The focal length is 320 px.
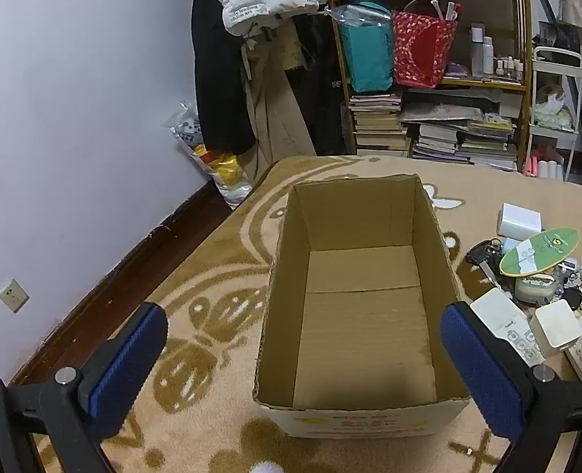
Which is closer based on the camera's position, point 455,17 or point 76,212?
point 455,17

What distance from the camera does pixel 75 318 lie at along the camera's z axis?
95.1 centimetres

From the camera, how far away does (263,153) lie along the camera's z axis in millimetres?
1234

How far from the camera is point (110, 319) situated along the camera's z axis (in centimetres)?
107.2

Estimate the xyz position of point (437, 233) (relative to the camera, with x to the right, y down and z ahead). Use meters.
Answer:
(0.128, -0.001, 0.262)

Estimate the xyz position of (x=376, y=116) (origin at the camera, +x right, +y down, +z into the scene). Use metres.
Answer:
(0.312, -0.437, 1.104)

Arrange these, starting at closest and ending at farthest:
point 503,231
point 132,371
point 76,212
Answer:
point 132,371
point 503,231
point 76,212

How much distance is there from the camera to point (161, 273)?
1254 mm

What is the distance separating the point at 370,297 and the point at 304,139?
3.103 ft

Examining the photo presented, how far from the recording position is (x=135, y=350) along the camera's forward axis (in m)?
0.082

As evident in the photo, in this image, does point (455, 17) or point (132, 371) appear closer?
point (132, 371)

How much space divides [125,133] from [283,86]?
598mm

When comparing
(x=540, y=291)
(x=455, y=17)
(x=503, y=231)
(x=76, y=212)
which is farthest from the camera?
(x=76, y=212)

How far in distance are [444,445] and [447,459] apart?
1.4 centimetres

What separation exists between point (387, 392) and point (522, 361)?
23.6cm

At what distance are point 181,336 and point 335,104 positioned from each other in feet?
3.525

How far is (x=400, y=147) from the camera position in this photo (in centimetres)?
115.4

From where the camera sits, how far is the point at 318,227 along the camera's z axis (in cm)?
39.8

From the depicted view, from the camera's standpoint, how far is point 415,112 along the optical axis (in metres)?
1.069

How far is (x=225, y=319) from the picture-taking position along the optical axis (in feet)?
1.289

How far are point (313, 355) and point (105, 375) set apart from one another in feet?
0.901

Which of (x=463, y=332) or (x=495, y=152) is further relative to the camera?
(x=495, y=152)

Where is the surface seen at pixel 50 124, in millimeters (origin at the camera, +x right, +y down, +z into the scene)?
(-765, -331, 763)
